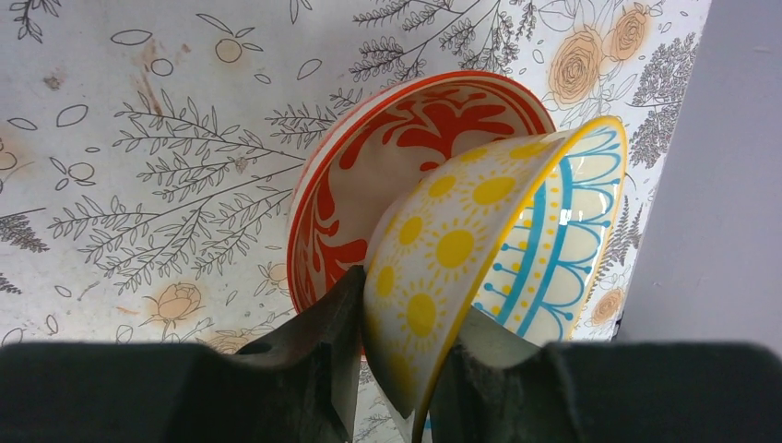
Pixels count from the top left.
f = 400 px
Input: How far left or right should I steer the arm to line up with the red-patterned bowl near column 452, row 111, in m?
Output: 0.021 right
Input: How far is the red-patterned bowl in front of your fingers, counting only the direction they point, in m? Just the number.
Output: 0.041
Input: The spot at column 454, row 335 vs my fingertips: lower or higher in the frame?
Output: lower
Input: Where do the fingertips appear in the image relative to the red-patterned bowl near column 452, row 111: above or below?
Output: below
